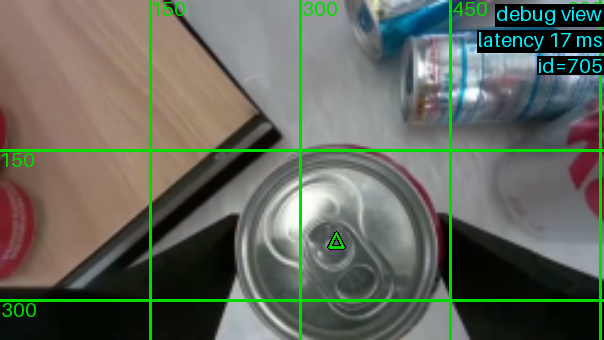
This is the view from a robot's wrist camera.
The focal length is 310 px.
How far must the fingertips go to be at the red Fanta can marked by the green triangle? 27 mm
